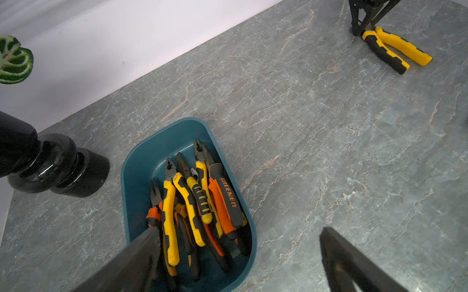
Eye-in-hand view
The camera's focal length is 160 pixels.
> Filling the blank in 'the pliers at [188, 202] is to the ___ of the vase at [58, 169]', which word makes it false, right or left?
left
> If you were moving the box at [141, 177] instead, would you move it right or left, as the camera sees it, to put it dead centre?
right
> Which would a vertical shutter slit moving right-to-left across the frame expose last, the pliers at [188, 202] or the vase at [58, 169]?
the vase
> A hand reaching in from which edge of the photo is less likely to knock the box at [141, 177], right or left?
right
